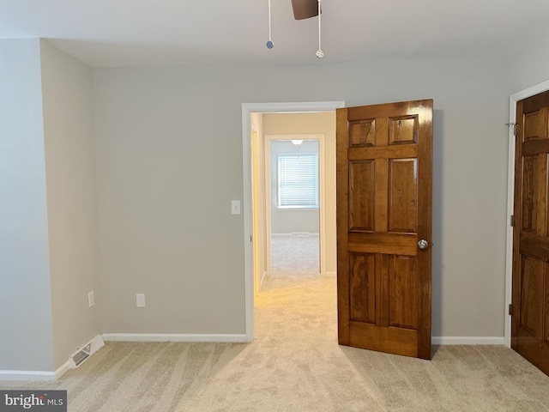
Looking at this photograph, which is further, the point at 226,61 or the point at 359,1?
the point at 226,61

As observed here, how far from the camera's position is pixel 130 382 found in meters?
2.75

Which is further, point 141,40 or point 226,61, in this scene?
point 226,61

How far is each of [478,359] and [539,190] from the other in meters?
1.37

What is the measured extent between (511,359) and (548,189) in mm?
1346

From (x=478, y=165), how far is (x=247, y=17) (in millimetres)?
2204

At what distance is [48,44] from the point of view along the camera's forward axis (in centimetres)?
279

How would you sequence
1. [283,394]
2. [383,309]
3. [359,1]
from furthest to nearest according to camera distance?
[383,309]
[283,394]
[359,1]

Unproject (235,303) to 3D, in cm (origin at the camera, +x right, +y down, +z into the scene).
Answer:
(-35, 87, 345)

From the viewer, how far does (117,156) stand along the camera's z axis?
135 inches

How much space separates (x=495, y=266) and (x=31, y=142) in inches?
148

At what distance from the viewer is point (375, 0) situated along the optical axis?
217 centimetres

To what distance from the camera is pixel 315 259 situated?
689 centimetres

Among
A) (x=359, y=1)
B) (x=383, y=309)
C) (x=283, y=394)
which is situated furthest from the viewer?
(x=383, y=309)

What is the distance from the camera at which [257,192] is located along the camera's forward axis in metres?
5.07

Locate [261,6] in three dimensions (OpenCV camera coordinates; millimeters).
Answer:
(-76, -1144, 2227)

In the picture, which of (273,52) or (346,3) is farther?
(273,52)

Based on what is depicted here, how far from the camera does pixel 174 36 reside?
8.76 ft

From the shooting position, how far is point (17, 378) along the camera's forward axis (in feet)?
9.30

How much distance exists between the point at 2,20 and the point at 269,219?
13.0 ft

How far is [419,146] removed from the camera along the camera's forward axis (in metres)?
2.95

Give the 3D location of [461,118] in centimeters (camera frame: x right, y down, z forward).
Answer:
(155, -73, 322)

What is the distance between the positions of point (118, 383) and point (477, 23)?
3430 millimetres
